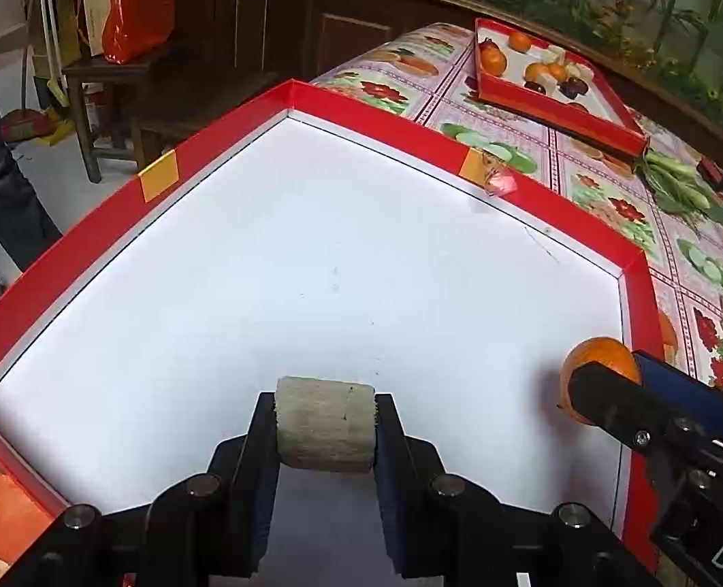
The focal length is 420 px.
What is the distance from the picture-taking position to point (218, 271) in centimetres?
17.3

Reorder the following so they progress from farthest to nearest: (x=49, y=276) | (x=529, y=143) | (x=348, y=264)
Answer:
(x=529, y=143), (x=348, y=264), (x=49, y=276)

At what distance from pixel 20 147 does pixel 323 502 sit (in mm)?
2128

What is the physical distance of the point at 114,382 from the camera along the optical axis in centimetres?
13.2

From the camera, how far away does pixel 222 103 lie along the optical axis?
93.2 centimetres

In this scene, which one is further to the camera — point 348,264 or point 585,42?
point 585,42

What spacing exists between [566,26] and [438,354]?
51.48 inches

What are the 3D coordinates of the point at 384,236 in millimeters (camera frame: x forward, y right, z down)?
(210, 12, -29)

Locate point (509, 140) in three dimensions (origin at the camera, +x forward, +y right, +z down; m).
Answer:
(0.339, 0.133, -0.134)

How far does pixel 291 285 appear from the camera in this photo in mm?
177

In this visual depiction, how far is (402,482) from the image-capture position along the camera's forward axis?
81 mm

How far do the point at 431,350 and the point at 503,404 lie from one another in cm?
3.8

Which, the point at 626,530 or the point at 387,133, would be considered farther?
the point at 387,133

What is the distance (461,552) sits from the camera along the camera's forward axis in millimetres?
60

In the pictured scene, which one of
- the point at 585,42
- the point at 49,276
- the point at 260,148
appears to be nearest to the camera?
the point at 49,276

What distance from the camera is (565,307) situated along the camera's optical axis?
211 millimetres

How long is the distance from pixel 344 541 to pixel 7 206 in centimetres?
109.2

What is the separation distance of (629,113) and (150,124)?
3.146ft

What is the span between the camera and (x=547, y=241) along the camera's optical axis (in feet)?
0.80

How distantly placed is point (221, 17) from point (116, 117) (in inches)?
21.74

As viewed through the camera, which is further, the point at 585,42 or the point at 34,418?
the point at 585,42

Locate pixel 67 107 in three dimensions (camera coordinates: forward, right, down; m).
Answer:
(1.445, -1.333, -0.871)

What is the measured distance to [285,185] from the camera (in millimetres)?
219
